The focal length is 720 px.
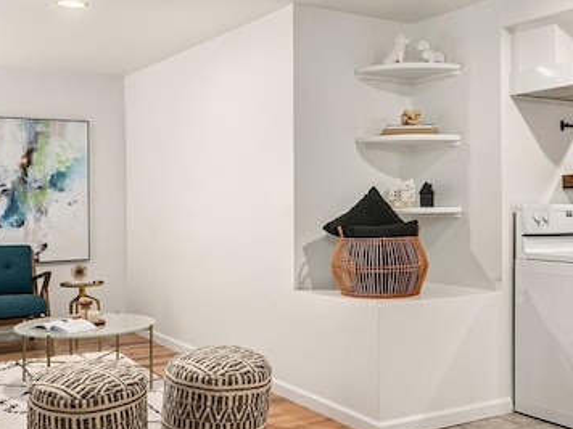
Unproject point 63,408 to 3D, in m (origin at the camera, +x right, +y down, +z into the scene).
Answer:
(-0.94, 0.82, 3.07)

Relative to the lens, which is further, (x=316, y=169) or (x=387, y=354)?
(x=316, y=169)

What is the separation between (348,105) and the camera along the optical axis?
4.48 m

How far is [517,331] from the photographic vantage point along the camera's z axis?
4125mm

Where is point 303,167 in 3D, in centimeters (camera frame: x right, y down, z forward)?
(10, -28, 432)

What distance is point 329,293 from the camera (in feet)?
14.0

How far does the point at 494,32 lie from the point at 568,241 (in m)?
1.30

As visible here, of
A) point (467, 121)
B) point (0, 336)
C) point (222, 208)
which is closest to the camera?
point (467, 121)

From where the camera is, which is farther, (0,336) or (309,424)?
(0,336)

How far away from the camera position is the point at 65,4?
440cm

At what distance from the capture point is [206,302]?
539cm

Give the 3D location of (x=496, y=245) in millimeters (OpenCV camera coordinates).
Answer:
(1208, 175, 4131)

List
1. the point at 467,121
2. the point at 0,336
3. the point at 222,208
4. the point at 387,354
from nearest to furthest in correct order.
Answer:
the point at 387,354, the point at 467,121, the point at 222,208, the point at 0,336

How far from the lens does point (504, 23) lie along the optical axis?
13.4ft

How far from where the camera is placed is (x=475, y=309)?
4.01 metres

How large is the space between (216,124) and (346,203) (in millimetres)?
1283

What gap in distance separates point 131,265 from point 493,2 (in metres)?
4.14

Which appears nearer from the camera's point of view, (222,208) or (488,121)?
(488,121)

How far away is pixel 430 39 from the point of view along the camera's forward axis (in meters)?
4.63

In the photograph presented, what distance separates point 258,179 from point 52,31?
184 cm

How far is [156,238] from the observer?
6277mm

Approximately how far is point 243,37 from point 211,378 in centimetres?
241

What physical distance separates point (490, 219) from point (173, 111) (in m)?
2.86
